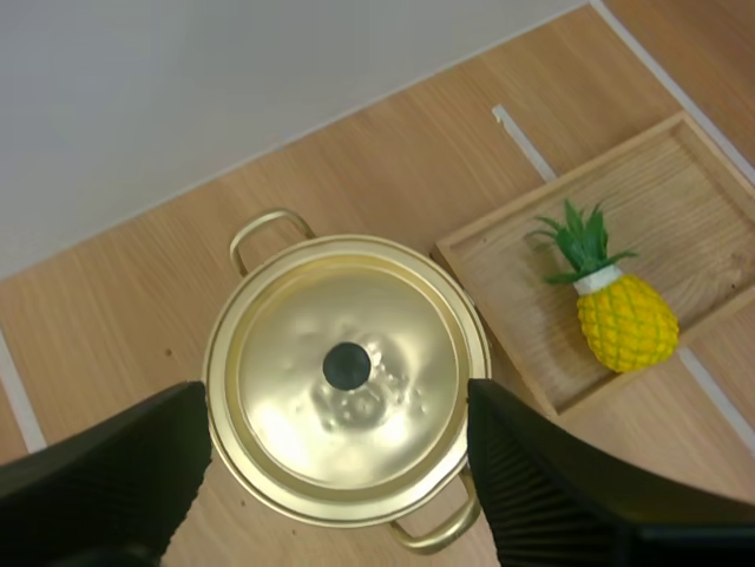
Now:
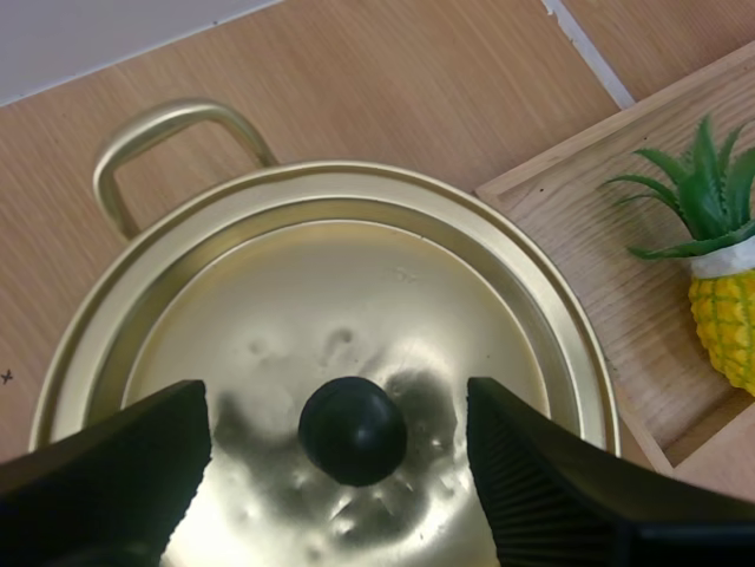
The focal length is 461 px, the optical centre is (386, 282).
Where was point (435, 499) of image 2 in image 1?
[390, 404]
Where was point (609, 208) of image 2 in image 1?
[531, 251]
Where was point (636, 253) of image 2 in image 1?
[546, 280]
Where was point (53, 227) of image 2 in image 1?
[192, 270]
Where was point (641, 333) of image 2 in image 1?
[549, 332]
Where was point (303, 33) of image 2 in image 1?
[334, 146]
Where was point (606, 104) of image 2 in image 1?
[536, 180]
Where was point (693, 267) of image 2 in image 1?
[576, 289]
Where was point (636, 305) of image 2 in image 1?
[547, 314]
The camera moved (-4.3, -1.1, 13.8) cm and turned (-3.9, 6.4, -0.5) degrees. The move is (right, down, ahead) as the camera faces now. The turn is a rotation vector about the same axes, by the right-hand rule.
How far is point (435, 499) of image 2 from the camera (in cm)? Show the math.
In image 1: (390, 404)
Lens distortion: small
Corrected for the turn = (390, 404) rotated by (3.9, -6.4, 0.5) degrees = (338, 371)
Shift in y = 371 - 499 = -128 px
Pixels from centre = 371 - 282 = 89 px
Depth = (focal length · move down - pixels from centre · move ahead) / shift = (461 · (-1.1) - 89 · 13.8) / (-128) = (-507.1 - 1228.2) / (-128) = -1735.3 / (-128) = 13.6 cm
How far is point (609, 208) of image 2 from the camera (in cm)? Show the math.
In image 1: (531, 251)
Lens distortion: small
Corrected for the turn = (531, 251) rotated by (3.9, -6.4, 0.5) degrees = (477, 222)
Shift in x = 477 - 609 = -132 px
Pixels from centre = 477 - 386 = 91 px
Depth = (focal length · move right - pixels from centre · move ahead) / shift = (461 · (-4.3) - 91 · 13.8) / (-132) = (-1982.3 - 1255.8) / (-132) = -3238.1 / (-132) = 24.5 cm
